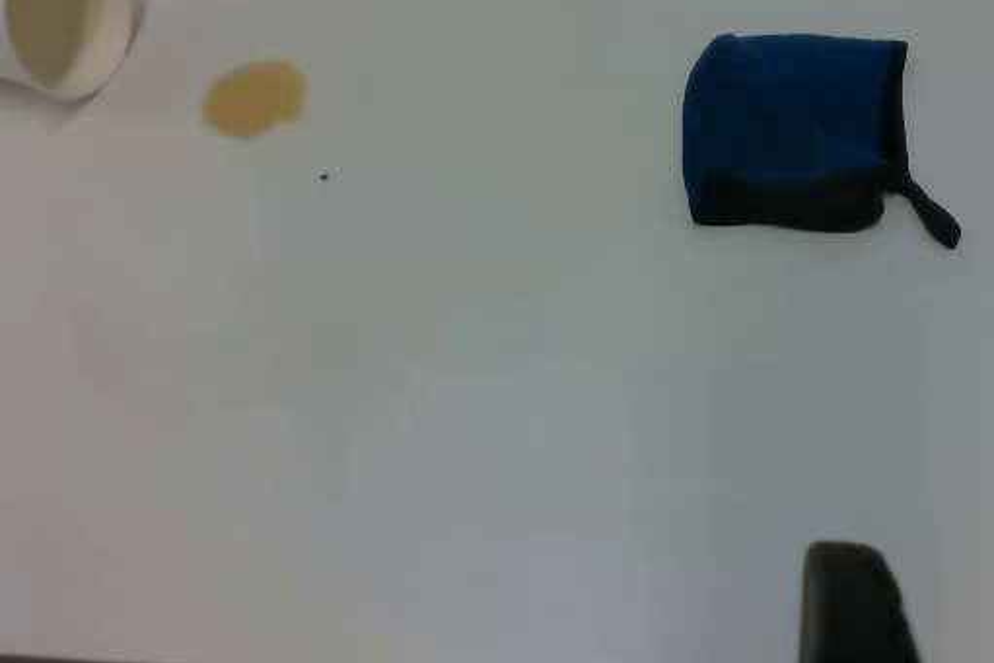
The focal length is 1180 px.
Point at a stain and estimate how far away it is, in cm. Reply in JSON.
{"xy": [255, 98], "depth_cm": 62.6}
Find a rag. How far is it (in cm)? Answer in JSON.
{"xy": [796, 129], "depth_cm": 60.9}
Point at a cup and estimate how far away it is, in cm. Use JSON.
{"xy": [69, 4], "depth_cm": 61.3}
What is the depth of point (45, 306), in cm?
55.9
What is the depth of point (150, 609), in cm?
48.4
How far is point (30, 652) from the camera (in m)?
0.475
